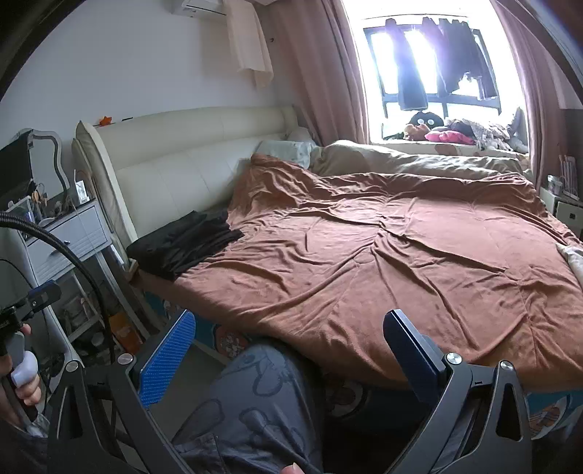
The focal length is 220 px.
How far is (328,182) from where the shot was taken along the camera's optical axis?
96.0 centimetres

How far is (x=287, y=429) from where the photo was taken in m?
0.18

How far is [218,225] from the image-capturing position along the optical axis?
67.2 cm

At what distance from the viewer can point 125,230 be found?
0.73 meters

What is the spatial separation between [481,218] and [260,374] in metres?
0.75

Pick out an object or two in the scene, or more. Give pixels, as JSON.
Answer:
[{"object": "window", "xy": [434, 69]}, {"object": "mirror", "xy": [44, 160]}, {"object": "grey nightstand", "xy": [69, 237]}, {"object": "pale cloth", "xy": [576, 259]}]

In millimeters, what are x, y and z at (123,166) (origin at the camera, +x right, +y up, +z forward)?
(-724, 374, 733)

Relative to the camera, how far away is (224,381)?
0.807ft

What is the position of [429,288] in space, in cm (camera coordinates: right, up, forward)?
(24.0, -6.3, 33.2)

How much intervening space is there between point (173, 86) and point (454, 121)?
2018 mm

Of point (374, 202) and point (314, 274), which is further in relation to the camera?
point (374, 202)

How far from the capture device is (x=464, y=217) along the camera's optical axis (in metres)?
0.54

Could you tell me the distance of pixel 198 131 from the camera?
1.06 meters

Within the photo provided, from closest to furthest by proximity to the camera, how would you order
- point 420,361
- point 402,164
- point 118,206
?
point 420,361, point 118,206, point 402,164

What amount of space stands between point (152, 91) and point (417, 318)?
148.8 cm

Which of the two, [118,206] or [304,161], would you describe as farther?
[304,161]

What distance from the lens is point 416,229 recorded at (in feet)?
1.75

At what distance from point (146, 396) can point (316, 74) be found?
1.81 metres
